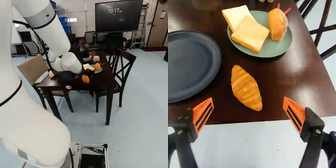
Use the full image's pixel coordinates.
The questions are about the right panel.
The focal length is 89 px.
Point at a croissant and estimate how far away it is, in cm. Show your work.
Position in the image: (246, 88)
Opposite edges: (231, 74), (262, 105)
Span in the image = sqrt((262 - 231)^2 + (105 - 74)^2) = 44 px
Actual span ≈ 11.9 cm
Distance = focal length * actual span / span in the image = 89 * 11.9 / 44 = 24.1 cm
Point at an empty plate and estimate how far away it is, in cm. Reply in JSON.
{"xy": [176, 66], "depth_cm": 26.7}
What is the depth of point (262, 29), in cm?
33.2
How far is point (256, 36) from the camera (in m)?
0.32
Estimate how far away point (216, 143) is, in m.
0.79
